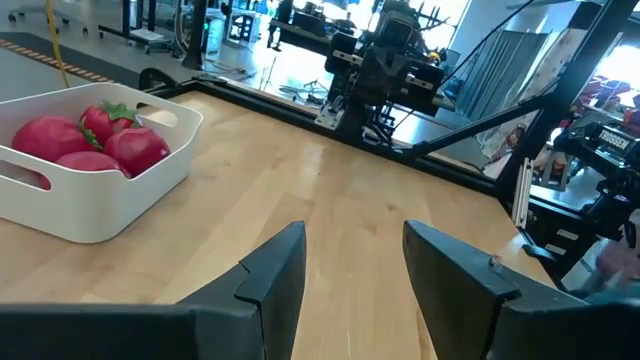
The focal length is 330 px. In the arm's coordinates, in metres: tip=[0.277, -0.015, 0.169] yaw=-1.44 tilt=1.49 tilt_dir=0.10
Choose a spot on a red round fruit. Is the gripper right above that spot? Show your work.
Red round fruit: pixel (136, 146)
Spot straight below the gripper: below the image
Offset right in the image ≈ -0.181 m
Offset up in the image ≈ 0.231 m
Image right, in the arm's axes = (cos(yaw), sin(yaw)) = (cos(-1.44), sin(-1.44)) = (0.130, -0.991)
Image up, in the arm's axes = (-sin(yaw), cos(yaw)) = (0.991, 0.130)
Move = offset right · image right + offset up · image up = -0.181 · (0.130, -0.991) + 0.231 · (0.991, 0.130) = (0.205, 0.209) m
Target = tip + move = (0.277, -0.015) + (0.205, 0.209) = (0.482, 0.194) m
Distance to move = √(0.205² + 0.209²) = 0.293 m
Lined up (within 0.02 m)? 0.293 ≥ 0.02, so no
